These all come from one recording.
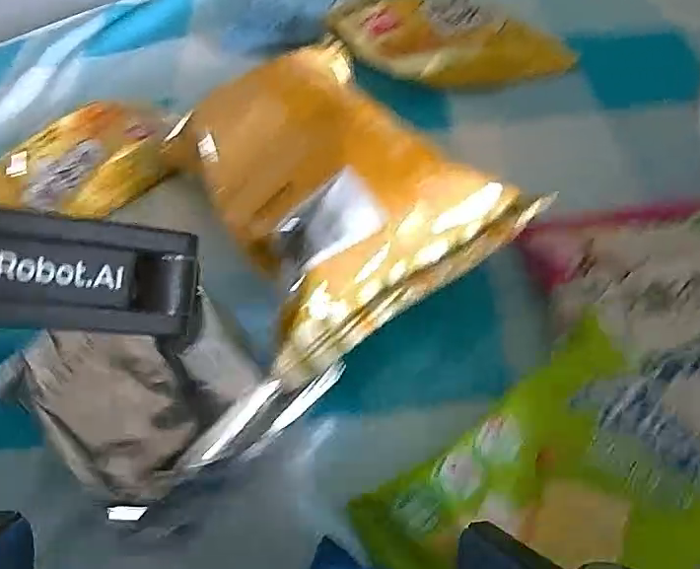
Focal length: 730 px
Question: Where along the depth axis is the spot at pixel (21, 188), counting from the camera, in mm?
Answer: From the lens, the spot at pixel (21, 188) is about 265 mm away.

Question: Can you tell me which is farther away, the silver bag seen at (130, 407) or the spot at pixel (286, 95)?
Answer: Of the silver bag seen at (130, 407) and the spot at pixel (286, 95), the one with the larger depth is the spot at pixel (286, 95).

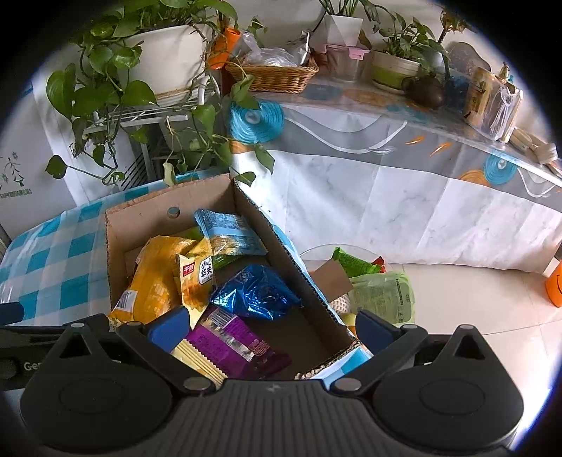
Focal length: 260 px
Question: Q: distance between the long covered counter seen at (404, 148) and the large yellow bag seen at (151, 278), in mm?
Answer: The segment joining the long covered counter seen at (404, 148) and the large yellow bag seen at (151, 278) has a length of 495 mm.

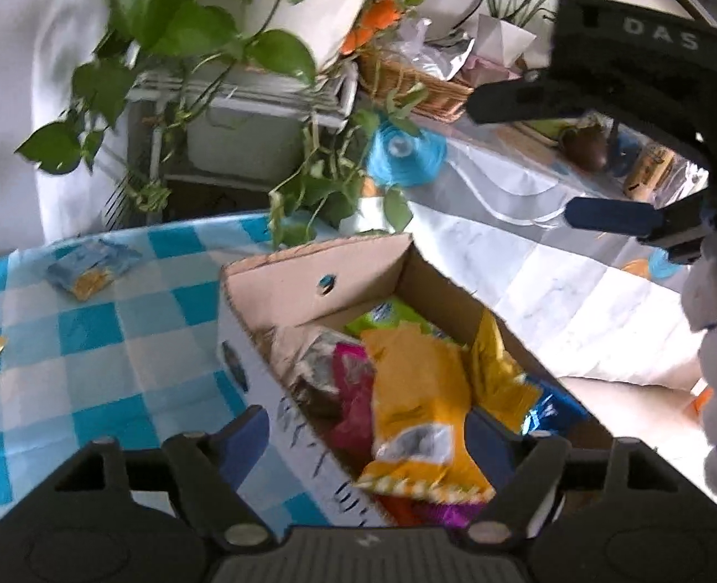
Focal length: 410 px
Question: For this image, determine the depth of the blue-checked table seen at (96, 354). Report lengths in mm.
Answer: The blue-checked table seen at (96, 354) is at a depth of 271 mm.

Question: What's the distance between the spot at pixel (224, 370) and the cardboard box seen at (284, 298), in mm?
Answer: Going straight from the spot at pixel (224, 370) to the cardboard box seen at (284, 298) covers 72 mm.

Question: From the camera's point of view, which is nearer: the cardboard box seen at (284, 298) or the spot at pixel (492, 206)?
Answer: In this photo, of the cardboard box seen at (284, 298) and the spot at pixel (492, 206), the one closer to the camera is the cardboard box seen at (284, 298).

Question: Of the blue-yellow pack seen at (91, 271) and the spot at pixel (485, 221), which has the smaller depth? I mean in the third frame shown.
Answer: Of the blue-yellow pack seen at (91, 271) and the spot at pixel (485, 221), the shallower in depth is the blue-yellow pack seen at (91, 271).

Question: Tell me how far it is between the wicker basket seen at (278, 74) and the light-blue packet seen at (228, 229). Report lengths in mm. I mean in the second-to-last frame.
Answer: The 3D distance between the wicker basket seen at (278, 74) and the light-blue packet seen at (228, 229) comes to 346 mm.

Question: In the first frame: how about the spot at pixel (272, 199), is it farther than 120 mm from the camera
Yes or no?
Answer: Yes

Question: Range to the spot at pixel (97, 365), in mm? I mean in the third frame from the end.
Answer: In camera coordinates, the spot at pixel (97, 365) has a depth of 186 mm.

